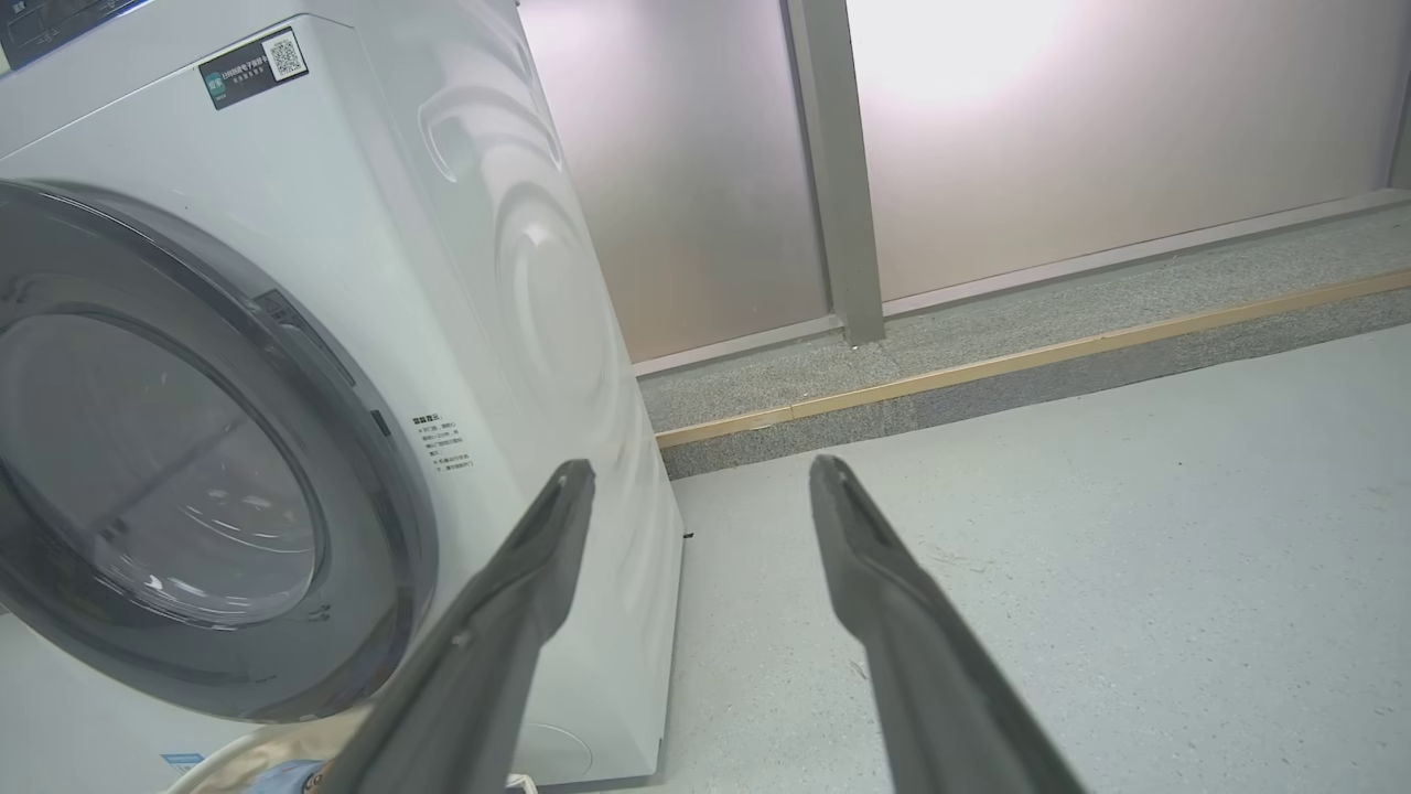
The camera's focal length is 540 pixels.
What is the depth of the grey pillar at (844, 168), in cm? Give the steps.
Real size ≈ 11.1 cm
Edges: (813, 173), (865, 165)
Apparent size = √((865 − 813)² + (173 − 165)²) = 53 px
Distance = focal length × real size / apparent size = 540 × 11.1 / 53 = 113.1 cm
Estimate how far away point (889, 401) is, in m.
1.104
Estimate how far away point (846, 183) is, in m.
1.162
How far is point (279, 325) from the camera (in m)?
0.348
